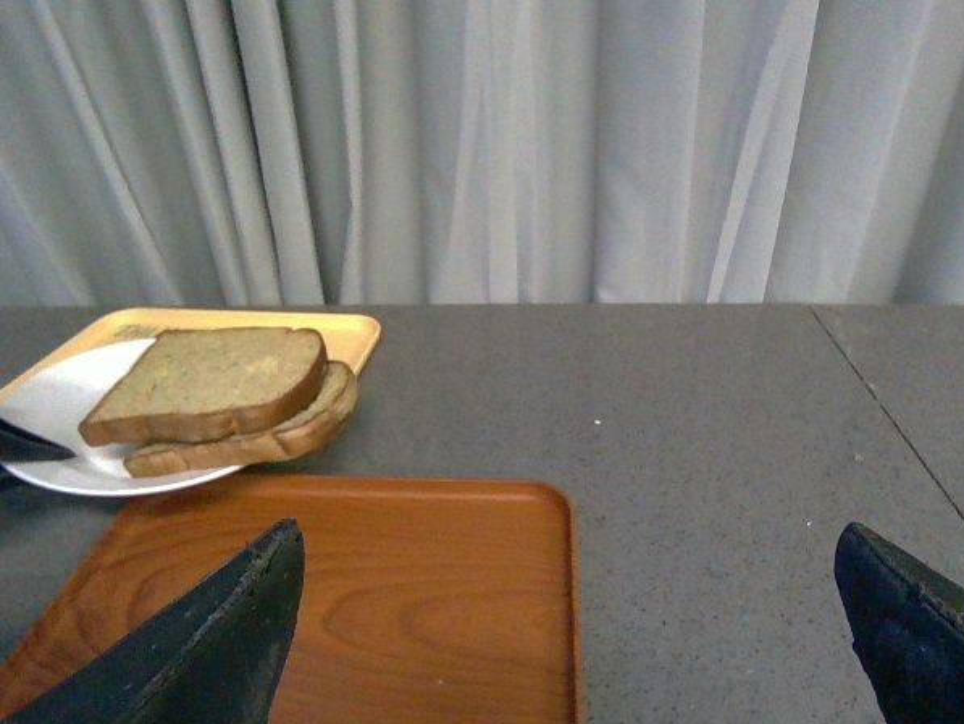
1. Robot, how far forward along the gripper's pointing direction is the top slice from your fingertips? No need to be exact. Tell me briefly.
It's 317mm.
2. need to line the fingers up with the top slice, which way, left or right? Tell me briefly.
Should be left.
